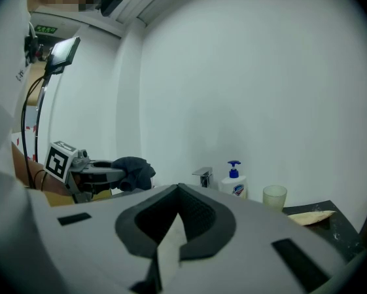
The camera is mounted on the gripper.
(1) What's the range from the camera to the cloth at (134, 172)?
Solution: 22.3 centimetres
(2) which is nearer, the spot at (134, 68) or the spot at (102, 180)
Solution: the spot at (102, 180)
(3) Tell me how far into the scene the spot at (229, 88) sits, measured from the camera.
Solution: 37.2 centimetres
